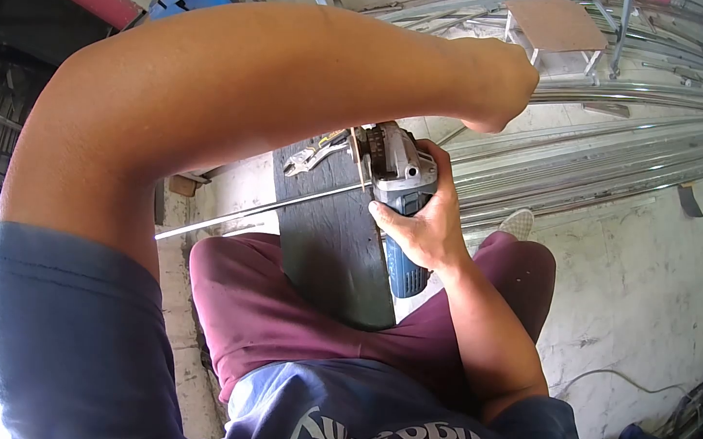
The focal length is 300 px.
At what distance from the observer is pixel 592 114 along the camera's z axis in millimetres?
889

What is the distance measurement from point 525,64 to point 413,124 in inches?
35.40

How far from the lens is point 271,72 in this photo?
109mm

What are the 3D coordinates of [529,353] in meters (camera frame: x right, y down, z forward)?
(0.243, 0.182, 0.323)

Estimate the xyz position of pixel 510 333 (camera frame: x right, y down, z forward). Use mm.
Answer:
(209, 149, 330)

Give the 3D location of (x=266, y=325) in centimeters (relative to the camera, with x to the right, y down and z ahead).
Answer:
(-15.7, 19.7, 51.5)

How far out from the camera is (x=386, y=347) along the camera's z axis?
0.468 m

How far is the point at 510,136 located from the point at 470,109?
995 mm

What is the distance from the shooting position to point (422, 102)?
16.7 cm

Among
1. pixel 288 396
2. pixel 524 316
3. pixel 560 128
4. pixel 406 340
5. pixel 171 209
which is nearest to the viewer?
pixel 288 396

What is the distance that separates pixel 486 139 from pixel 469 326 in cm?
86.6

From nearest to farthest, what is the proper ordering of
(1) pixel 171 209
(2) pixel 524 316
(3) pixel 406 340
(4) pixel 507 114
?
(4) pixel 507 114, (2) pixel 524 316, (3) pixel 406 340, (1) pixel 171 209

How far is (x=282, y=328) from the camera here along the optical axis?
51.1 centimetres

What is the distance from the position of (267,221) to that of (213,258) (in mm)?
605

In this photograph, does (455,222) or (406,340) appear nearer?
(455,222)

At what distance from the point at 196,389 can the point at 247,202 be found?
3.097ft

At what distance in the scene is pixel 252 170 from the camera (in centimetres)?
129.5

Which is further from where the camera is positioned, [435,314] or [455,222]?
[435,314]

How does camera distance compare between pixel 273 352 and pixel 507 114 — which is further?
pixel 273 352

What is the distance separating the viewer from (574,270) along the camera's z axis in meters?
0.848

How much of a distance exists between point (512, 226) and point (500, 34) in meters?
0.872

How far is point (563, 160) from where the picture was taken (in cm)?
89.6

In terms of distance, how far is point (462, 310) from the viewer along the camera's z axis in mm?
351
